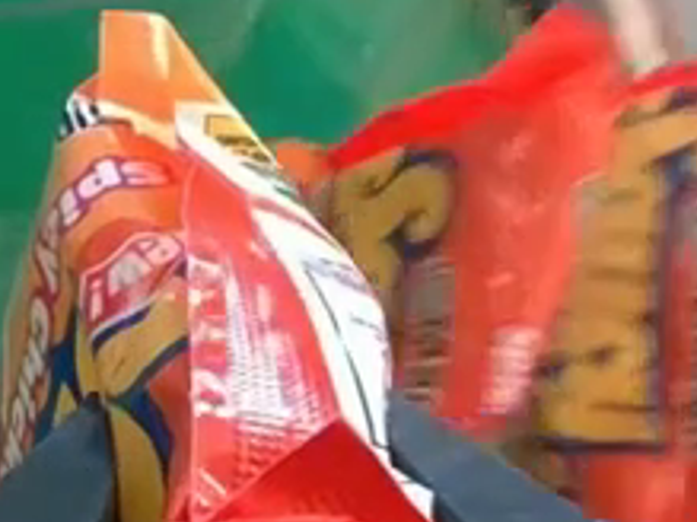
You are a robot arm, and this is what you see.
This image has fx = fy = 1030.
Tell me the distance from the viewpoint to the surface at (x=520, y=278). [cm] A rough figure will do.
16 centimeters

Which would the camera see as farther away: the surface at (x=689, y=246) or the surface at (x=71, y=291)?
the surface at (x=689, y=246)

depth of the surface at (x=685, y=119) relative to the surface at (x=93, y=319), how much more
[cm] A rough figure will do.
9 centimeters

